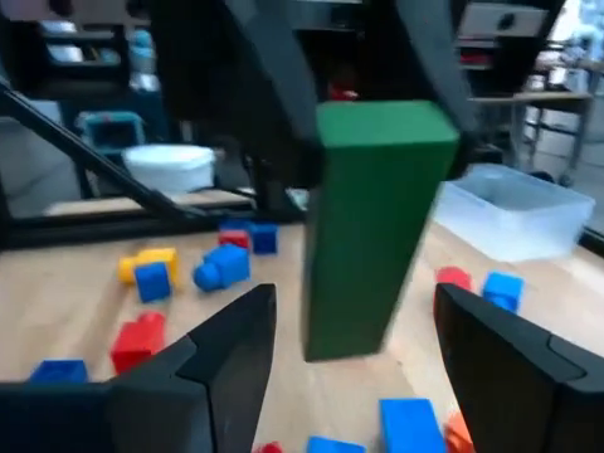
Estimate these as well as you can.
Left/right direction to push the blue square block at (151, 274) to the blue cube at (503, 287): right.
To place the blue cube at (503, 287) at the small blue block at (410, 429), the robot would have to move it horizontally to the left in the image.
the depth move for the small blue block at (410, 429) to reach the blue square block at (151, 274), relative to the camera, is farther
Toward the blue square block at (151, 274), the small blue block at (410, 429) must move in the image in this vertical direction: up.
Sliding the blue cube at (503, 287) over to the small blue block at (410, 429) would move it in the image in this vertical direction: down.
